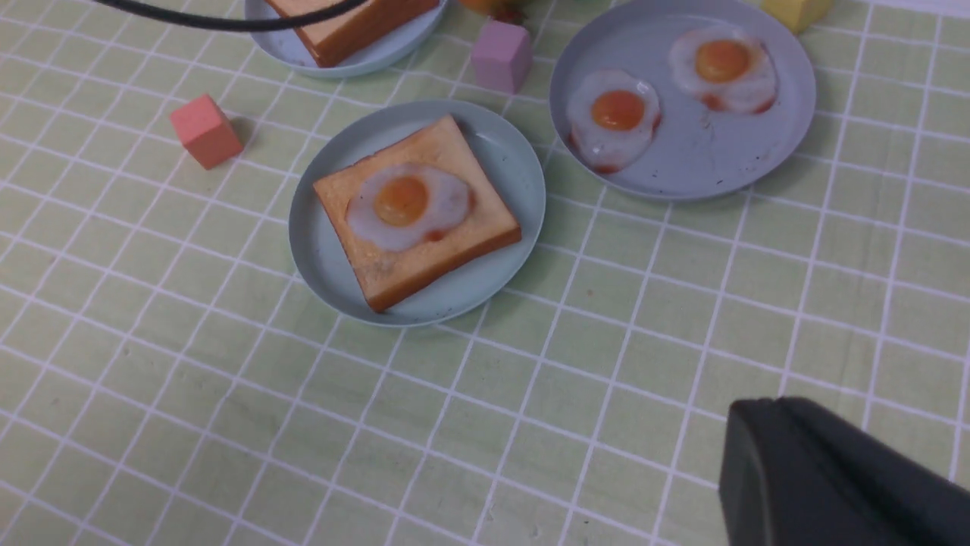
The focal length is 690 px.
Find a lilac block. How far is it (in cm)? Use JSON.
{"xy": [503, 46], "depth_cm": 51.7}
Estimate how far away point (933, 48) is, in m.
0.500
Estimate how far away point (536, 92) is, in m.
0.538
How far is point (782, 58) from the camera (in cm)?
50.5
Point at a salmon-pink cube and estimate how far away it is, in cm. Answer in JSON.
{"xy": [200, 122], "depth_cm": 52.8}
